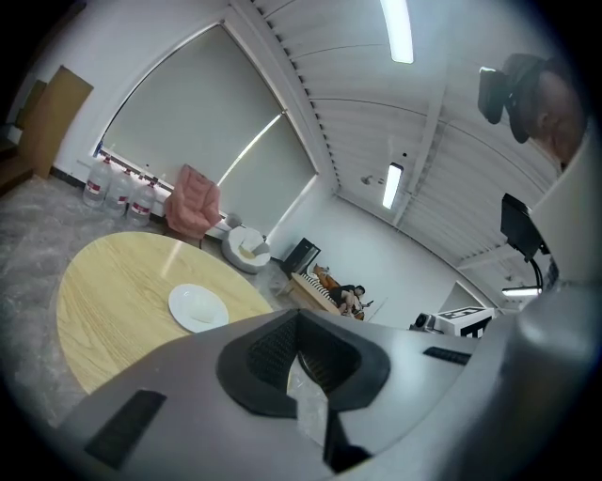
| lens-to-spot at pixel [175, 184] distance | 1.28 meters |
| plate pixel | [198, 307] |
